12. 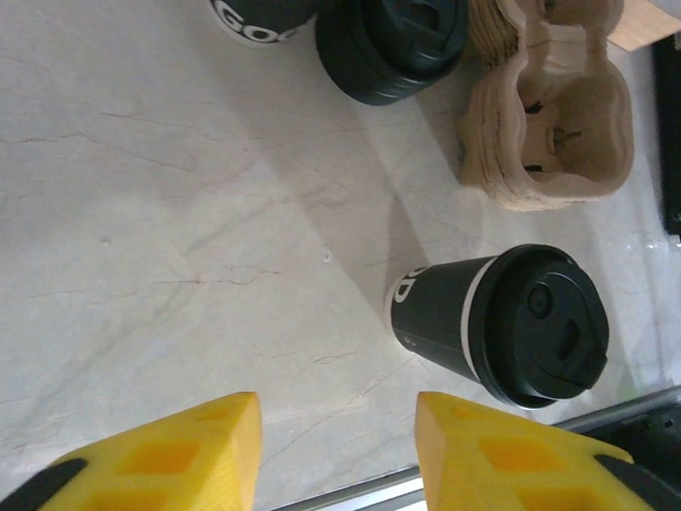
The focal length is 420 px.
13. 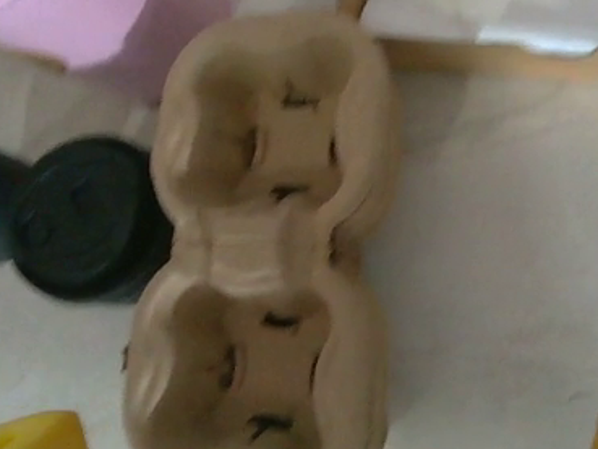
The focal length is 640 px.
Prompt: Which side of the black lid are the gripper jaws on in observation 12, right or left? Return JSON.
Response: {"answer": "left"}

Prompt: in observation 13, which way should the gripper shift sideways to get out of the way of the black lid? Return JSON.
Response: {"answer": "right"}

